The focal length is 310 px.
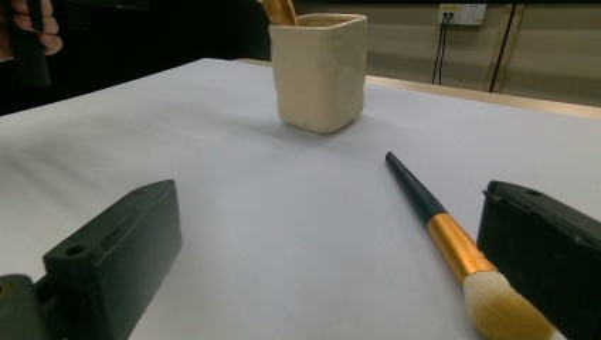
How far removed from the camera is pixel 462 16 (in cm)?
123.2

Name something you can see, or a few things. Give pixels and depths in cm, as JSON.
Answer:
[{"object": "gold ferrule", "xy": [459, 248], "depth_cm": 17.3}]

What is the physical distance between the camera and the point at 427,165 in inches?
10.75

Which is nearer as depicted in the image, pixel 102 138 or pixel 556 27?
pixel 102 138

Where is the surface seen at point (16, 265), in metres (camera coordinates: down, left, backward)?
(0.065, 0.190, -0.206)

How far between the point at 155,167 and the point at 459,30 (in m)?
1.39

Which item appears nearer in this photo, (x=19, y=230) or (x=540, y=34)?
(x=19, y=230)

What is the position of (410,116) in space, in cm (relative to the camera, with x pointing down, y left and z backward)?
(-6.1, -12.8, -35.7)

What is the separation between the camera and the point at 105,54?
31.76 inches

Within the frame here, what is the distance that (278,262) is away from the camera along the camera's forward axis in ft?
0.63

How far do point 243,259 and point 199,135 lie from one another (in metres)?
0.20

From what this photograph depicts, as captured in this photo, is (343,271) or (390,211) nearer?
(343,271)

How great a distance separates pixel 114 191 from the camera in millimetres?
270

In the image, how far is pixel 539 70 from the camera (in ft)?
3.93

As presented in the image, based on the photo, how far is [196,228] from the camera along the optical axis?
0.22m

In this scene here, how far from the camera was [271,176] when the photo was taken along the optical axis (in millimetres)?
274

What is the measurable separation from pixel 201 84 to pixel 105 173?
0.27 metres

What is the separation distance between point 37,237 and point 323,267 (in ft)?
0.70
